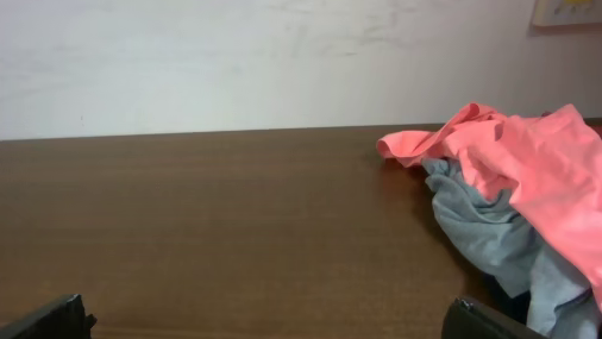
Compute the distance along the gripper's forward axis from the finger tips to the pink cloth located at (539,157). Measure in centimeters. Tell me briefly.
Estimated 26 centimeters.
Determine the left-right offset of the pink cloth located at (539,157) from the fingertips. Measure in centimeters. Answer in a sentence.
It comes to 25 centimeters right.
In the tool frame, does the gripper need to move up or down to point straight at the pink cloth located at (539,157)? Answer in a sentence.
Shift down.
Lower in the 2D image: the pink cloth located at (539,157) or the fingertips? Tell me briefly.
The fingertips are lower in the 2D image.
